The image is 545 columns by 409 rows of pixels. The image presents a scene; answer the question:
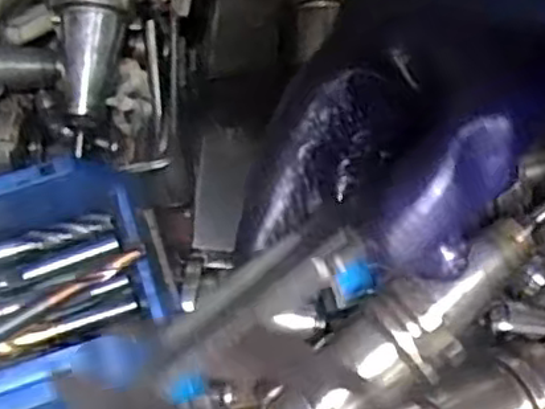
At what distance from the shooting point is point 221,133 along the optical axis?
50.8 centimetres

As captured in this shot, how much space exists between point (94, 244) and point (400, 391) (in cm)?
18.0

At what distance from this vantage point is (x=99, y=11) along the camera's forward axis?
484 mm

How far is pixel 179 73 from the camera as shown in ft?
1.60

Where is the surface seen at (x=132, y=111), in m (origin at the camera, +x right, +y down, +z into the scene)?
(-0.089, -0.059, 0.514)

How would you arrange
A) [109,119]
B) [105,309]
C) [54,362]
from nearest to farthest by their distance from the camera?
1. [54,362]
2. [105,309]
3. [109,119]

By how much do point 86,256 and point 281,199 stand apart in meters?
0.20

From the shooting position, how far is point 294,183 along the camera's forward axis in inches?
10.55

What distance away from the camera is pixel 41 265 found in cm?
43.6

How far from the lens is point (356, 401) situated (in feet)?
1.42

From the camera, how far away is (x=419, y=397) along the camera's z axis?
0.43 metres

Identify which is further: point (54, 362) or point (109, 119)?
point (109, 119)

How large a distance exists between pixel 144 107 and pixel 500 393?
0.27 metres

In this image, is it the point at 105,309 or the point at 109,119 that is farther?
the point at 109,119

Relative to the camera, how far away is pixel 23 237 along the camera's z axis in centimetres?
44.2

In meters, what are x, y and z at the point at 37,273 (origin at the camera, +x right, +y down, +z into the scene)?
(-0.126, 0.037, 0.435)

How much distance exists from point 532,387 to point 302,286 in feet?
0.80

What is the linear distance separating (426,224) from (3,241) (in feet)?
0.91

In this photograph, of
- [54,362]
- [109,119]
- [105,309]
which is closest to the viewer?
[54,362]

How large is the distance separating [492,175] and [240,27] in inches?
12.80

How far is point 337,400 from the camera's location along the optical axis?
1.413ft

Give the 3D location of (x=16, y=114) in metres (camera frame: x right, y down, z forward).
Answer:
(-0.150, -0.053, 0.467)
